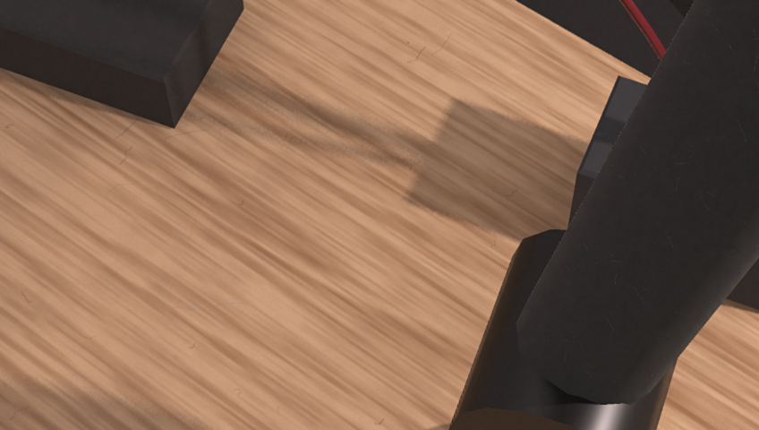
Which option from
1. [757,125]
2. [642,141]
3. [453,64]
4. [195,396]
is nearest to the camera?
[757,125]

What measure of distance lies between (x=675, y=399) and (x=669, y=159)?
1.287 ft

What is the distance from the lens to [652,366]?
59.8cm

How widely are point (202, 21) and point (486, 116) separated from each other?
17.1 cm

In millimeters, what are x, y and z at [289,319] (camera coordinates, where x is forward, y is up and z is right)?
(883, -56, -48)

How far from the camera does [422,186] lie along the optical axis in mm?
926

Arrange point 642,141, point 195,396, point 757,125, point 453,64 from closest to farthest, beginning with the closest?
1. point 757,125
2. point 642,141
3. point 195,396
4. point 453,64

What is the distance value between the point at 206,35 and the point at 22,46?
0.104m

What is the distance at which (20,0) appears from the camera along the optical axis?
0.937m

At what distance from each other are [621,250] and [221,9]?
18.51 inches

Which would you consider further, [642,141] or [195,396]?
[195,396]

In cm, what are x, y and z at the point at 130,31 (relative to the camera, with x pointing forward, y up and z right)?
(92.5, 10.3, -14.0)

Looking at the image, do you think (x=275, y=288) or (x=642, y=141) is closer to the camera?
(x=642, y=141)

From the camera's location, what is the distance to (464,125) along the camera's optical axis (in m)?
0.947

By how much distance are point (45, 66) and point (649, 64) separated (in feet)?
3.751

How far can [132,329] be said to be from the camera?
881 millimetres

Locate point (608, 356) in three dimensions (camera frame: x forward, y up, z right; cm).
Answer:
(59.0, -5.0, 8.2)

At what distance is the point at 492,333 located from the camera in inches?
25.97

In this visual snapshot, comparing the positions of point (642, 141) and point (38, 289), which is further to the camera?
point (38, 289)

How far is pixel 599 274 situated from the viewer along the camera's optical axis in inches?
21.82

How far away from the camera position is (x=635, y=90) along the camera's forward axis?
867mm

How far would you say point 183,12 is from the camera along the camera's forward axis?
0.931m
